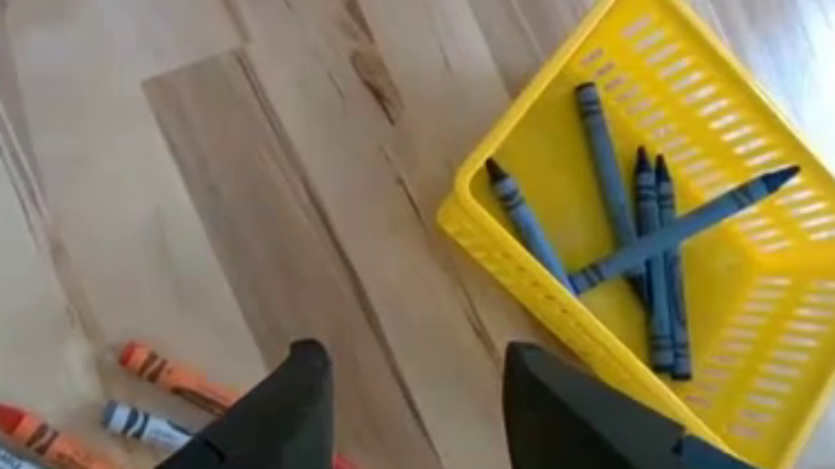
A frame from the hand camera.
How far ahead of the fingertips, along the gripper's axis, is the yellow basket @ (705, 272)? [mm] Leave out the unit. 188
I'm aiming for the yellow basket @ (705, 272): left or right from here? right
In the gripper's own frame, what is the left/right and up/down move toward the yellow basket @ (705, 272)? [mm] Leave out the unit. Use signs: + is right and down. (135, 60)
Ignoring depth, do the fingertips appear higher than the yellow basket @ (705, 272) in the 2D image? no
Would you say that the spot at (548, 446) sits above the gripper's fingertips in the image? no
